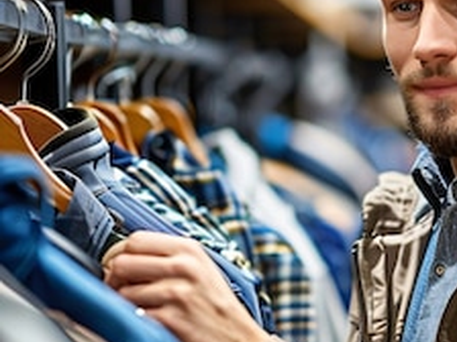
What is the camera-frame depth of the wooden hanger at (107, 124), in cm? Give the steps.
Edge pixels: (86, 100), (137, 153)
Real size across the line of sight ≈ 10.2 cm
Size in the image = √((137 - 86)² + (153 - 100)²) = 74 px
Focal length ≈ 1520 px
Depth = focal length · real size / size in the image = 1520 · 10.2 / 74 = 209.5 cm
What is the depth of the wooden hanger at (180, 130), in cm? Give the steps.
Edge pixels: (156, 96), (207, 165)
Real size across the line of sight ≈ 13.9 cm
Size in the image = √((207 - 156)² + (165 - 96)²) = 86 px
Depth = focal length · real size / size in the image = 1520 · 13.9 / 86 = 245.7 cm
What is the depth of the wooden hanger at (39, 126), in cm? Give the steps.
Edge pixels: (18, 102), (46, 148)
Real size across the line of sight ≈ 5.7 cm
Size in the image = √((46 - 18)² + (148 - 102)²) = 54 px
Depth = focal length · real size / size in the image = 1520 · 5.7 / 54 = 160.4 cm
